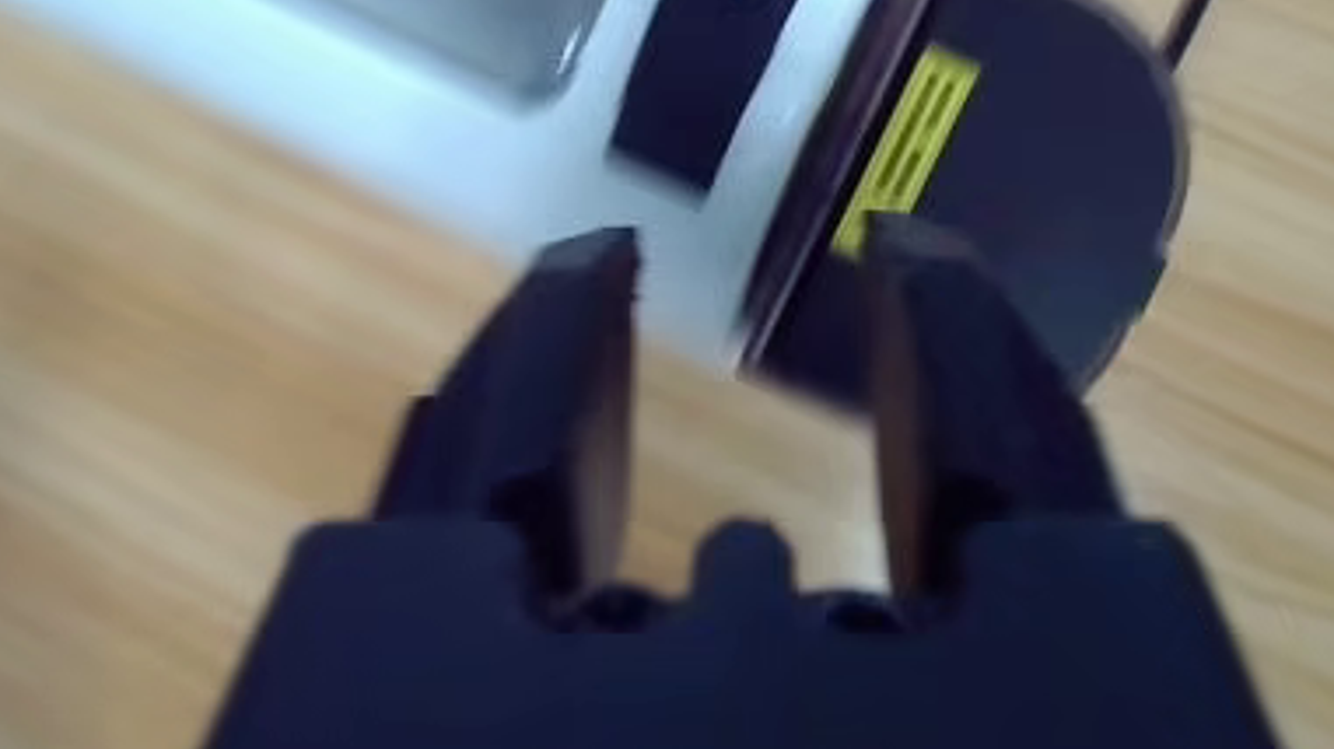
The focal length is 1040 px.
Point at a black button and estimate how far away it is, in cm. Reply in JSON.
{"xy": [719, 43], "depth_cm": 17.0}
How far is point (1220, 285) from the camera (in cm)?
37.4
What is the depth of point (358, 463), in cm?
40.1
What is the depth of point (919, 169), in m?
0.219
